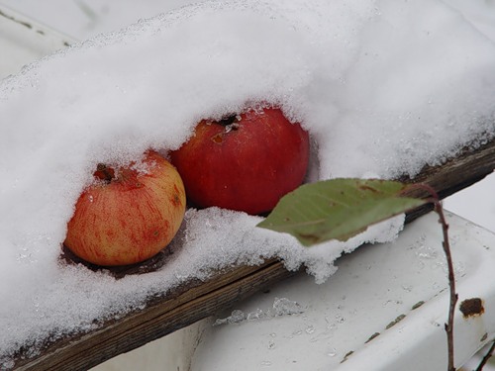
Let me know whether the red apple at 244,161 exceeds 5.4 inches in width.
No.

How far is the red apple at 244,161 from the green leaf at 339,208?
6.8 inches.

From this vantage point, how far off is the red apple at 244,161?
24.6 inches.

